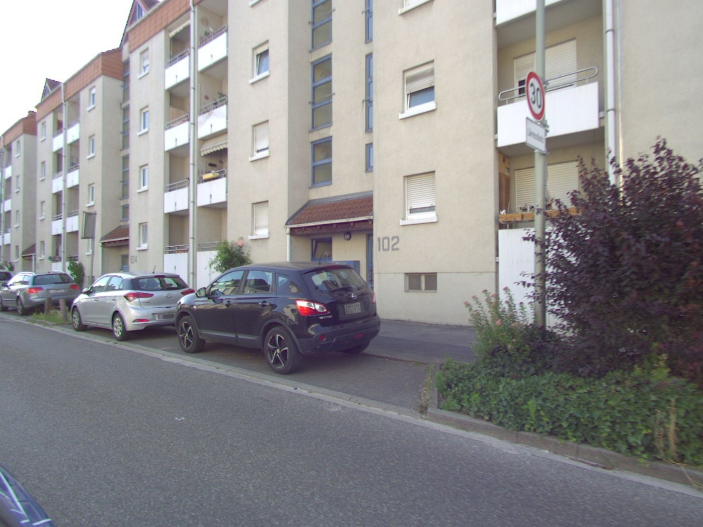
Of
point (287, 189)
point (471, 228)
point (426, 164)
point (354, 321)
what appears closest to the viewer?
point (354, 321)

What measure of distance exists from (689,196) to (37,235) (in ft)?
141

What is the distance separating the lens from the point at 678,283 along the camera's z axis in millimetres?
3922

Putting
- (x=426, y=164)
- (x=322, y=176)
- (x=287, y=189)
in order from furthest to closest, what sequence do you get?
(x=322, y=176) → (x=287, y=189) → (x=426, y=164)

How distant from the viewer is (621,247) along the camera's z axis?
14.2 ft

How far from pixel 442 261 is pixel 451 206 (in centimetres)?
132

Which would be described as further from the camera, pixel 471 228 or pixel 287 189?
pixel 287 189

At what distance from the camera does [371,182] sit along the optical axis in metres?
13.7

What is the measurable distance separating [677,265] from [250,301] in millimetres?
5298

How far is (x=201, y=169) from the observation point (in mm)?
18898

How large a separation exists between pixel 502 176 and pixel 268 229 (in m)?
8.16

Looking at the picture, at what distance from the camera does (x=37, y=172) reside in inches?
1433

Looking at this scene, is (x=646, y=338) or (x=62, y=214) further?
(x=62, y=214)

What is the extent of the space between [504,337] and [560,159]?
4373 mm

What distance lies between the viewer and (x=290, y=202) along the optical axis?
14.9m

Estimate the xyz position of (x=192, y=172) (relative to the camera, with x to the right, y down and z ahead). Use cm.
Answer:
(-660, -367, 1870)

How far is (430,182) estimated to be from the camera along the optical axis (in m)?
11.3

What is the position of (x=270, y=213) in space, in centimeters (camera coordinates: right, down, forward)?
(-276, -165, 1529)

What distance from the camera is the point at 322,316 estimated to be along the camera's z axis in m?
6.24

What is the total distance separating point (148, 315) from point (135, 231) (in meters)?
14.3

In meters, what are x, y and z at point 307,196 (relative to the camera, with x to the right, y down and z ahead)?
(-1.52, -2.24, 15.50)

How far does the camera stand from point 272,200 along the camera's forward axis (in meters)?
15.3

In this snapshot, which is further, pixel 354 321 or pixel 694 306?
pixel 354 321
